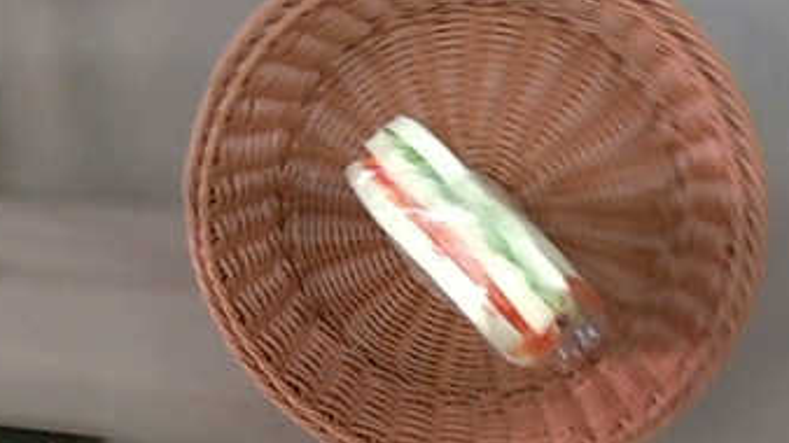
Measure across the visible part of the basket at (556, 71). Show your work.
Physical size ≈ 29.3 cm
Edges: (187, 204), (764, 204)
Size in the image = 764 - 187 = 577 px
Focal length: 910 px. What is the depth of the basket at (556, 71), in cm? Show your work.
Distance = focal length · physical size / size in the image = 910 · 29.3 / 577 = 46.2 cm
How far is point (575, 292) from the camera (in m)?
0.410
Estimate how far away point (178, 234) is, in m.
0.527
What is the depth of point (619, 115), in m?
0.484
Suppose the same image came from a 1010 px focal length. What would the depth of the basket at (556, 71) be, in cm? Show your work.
Distance = focal length · physical size / size in the image = 1010 · 29.3 / 577 = 51.3 cm
